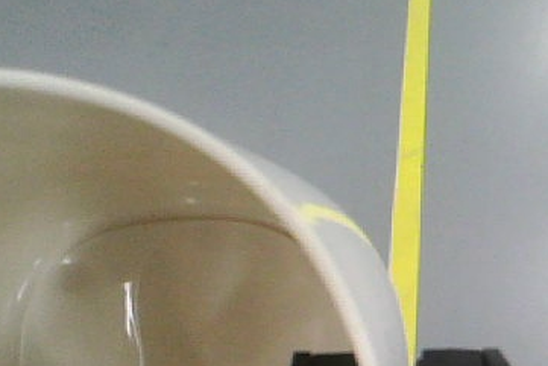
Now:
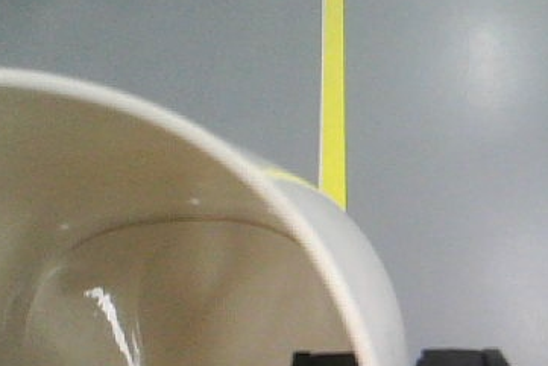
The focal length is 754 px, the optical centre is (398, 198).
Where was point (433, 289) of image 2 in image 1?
[493, 208]
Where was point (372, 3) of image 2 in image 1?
out of view
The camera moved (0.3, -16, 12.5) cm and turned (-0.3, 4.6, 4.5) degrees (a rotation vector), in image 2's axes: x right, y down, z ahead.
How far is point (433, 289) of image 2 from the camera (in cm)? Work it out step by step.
Same point in image 1: (493, 208)
Lens distortion: small
With the camera's turn undone = (493, 208) rotated by (0.3, -4.6, -4.5) degrees = (432, 199)
Shift in y = 199 - 289 = -90 px
Pixels from centre = 199 - 198 = 1 px
Depth = (focal length × move down - pixels from centre × move ahead) / shift = (754 × (-16) - 1 × 12.5) / (-90) = (-12064 - 12.5) / (-90) = -12076.5 / (-90) = 134.2 cm
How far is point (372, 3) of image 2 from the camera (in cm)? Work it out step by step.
Same point in image 1: out of view, so can't triangulate
Depth by eye ≈ 195.0 cm
